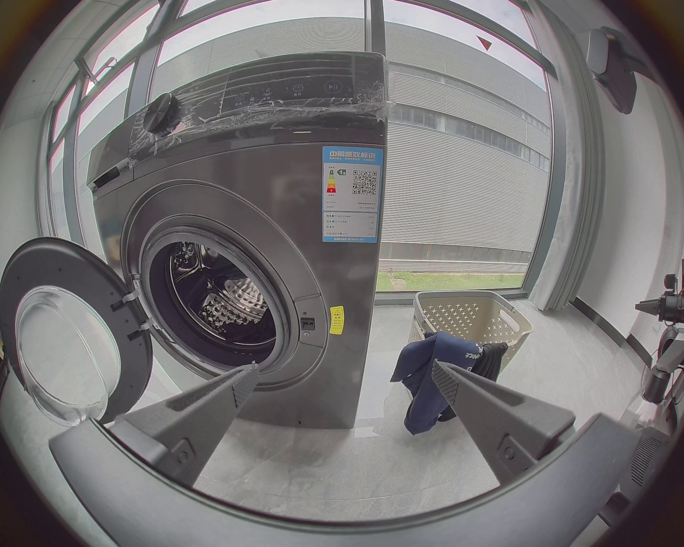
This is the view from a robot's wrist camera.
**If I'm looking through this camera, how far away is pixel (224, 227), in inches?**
approx. 8.8 in

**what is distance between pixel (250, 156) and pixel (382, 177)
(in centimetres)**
approx. 15.4 cm

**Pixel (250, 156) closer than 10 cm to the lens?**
no

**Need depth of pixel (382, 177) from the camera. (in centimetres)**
approx. 19.3 cm

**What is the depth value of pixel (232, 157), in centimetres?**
approx. 17.6 cm

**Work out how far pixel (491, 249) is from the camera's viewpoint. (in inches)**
approx. 43.0 in

